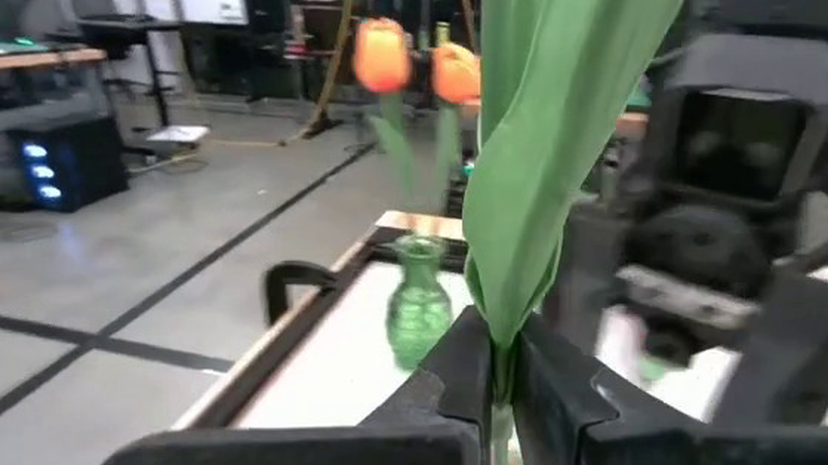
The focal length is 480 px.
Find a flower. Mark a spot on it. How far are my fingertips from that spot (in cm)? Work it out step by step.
Where the fingertips would meet: at (499, 331), depth: about 11.0 cm
Flower: at (382, 58), depth: about 31.3 cm
Forward = object depth - fingertip depth = 31.3 - 11.0 = 20.3 cm
Right of the fingertips: about -5.7 cm
Down from the fingertips: about -14.3 cm
Total distance = sqrt(forward^2 + right^2 + down^2) = sqrt(20.3^2 + (-5.7)^2 + (-14.3)^2) = 25.5 cm
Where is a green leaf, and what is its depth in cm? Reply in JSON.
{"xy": [606, 15], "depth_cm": 7.4}
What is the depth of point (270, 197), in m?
3.249
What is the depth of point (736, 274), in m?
0.171
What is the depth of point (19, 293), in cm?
209.1
